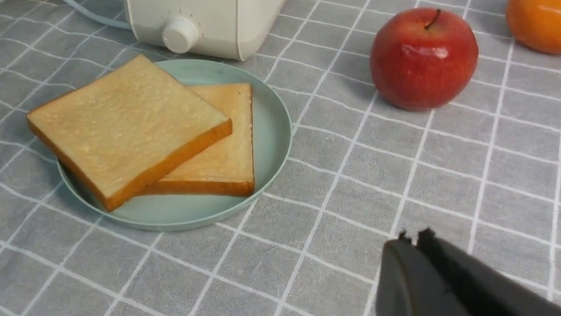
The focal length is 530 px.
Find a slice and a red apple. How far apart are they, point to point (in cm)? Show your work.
Slice: pixel (128, 127), depth ≈ 39.9 cm
Red apple: pixel (425, 45), depth ≈ 39.7 cm
Gap across the image ≈ 23.1 cm
Depth gap = 39.9 − 39.7 = 0.2 cm
Total distance = √(gap across the image² + depth gap²) = √(23.1² + 0.2²) = 23.1 cm
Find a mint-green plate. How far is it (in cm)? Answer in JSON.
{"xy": [171, 212], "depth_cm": 38.1}
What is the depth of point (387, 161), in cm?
40.7
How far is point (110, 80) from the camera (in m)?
0.437
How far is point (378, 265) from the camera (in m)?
0.345
